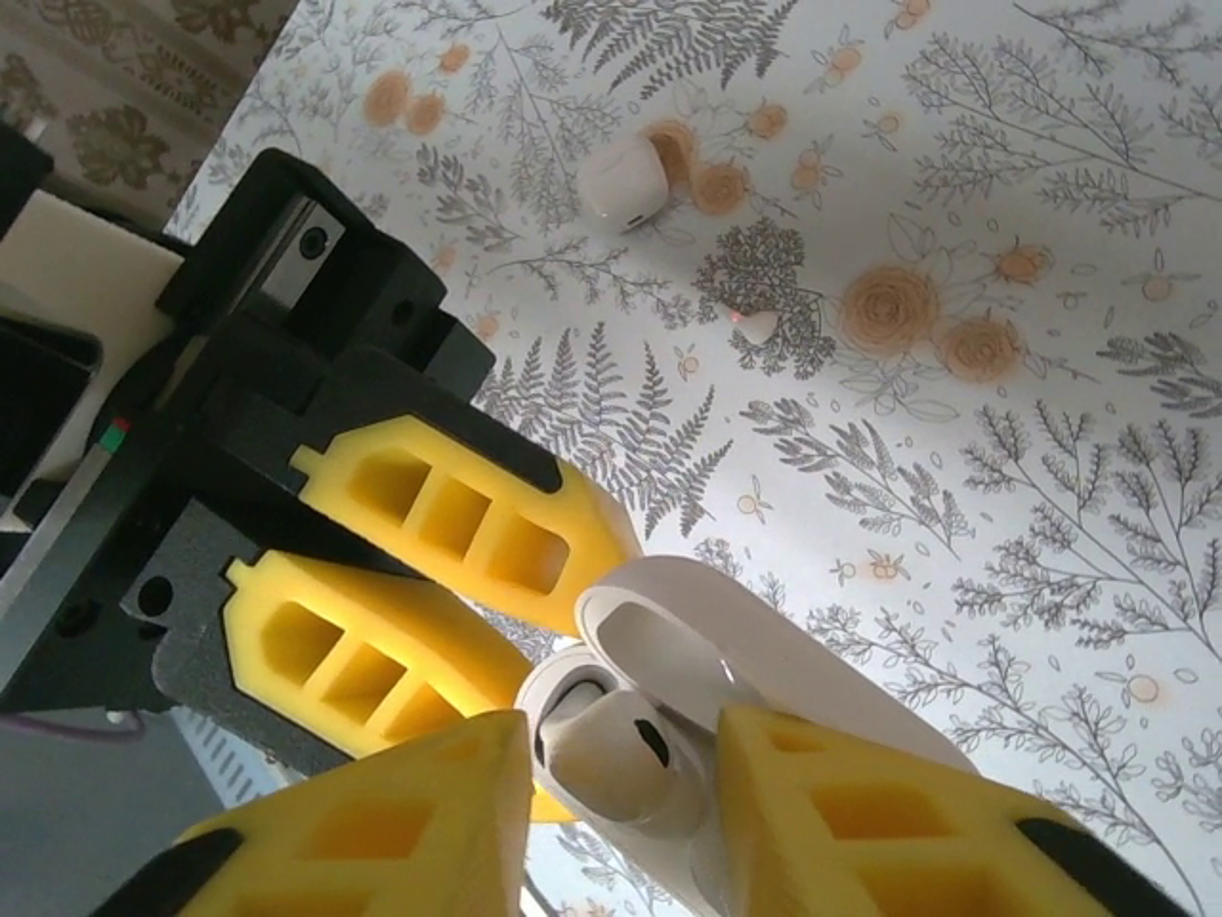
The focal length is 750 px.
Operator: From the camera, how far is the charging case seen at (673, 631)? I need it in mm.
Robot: 96 mm
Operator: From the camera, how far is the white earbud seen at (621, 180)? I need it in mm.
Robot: 371 mm
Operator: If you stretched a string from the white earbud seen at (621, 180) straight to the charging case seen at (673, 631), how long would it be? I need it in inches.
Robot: 12.5 in
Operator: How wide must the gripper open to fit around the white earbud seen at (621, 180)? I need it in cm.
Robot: 4.2 cm
